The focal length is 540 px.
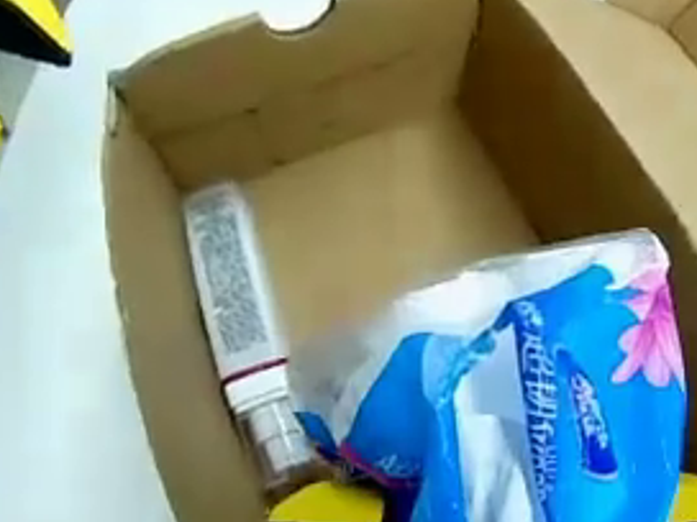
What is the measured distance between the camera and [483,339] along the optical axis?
3.21 inches

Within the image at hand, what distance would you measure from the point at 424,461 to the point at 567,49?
0.482ft

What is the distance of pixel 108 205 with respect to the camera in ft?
0.507

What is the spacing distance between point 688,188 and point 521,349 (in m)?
0.108

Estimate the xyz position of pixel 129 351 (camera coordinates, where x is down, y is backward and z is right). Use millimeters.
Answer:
(24, -134, -60)

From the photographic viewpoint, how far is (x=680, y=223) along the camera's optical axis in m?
0.130

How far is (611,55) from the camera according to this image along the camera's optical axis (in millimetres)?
180

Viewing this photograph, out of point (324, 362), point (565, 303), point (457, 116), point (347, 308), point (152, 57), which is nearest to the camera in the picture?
point (565, 303)

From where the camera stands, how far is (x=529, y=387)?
73mm

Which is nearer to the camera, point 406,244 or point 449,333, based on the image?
point 449,333

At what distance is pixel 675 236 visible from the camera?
0.133 meters

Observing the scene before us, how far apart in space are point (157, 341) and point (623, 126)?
156 millimetres

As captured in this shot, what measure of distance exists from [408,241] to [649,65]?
0.436 feet

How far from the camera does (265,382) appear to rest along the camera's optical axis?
188 millimetres

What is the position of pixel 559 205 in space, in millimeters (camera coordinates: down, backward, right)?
(-22, -197, 81)

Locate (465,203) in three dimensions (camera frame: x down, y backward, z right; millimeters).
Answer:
(-26, -238, 52)

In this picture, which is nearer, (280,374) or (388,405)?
(388,405)

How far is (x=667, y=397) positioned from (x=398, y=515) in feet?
0.160

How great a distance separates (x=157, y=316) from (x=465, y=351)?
4.50 inches

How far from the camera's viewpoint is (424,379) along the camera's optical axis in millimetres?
81

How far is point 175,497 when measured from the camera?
0.391 feet

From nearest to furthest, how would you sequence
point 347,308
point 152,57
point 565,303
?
point 565,303 < point 152,57 < point 347,308

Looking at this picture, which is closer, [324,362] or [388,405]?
[388,405]
